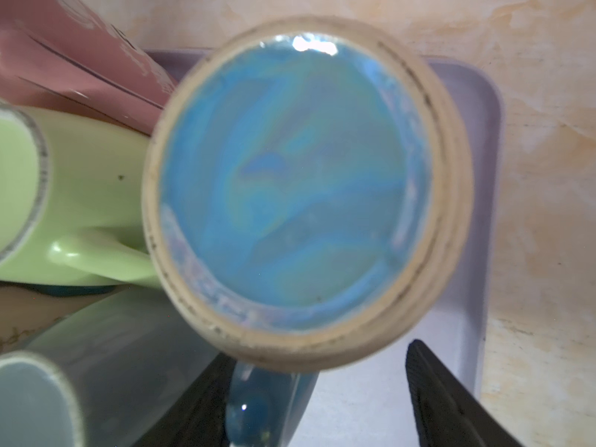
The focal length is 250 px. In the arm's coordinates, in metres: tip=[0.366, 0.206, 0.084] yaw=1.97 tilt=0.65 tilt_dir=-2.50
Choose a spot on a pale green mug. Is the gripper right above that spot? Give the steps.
Pale green mug: pixel (59, 165)
Spot straight below the gripper: (345, 317)
Offset right in the picture ≈ -0.087 m
Offset up in the picture ≈ 0.064 m
Picture right, in the arm's axes = (cos(yaw), sin(yaw)) = (cos(1.97), sin(1.97)) = (-0.389, 0.921)
Picture up, in the arm's axes = (-sin(yaw), cos(yaw)) = (-0.921, -0.389)
Move = offset right × picture right + offset up × picture up = -0.087 × (-0.389, 0.921) + 0.064 × (-0.921, -0.389) = (-0.025, -0.105) m
New position = tip + move = (0.366, 0.206) + (-0.025, -0.105) = (0.341, 0.101) m
Distance to move = √((-0.025)² + (-0.105)²) = 0.108 m
Lined up (within 0.02 m)? 0.108 ≥ 0.02, so no
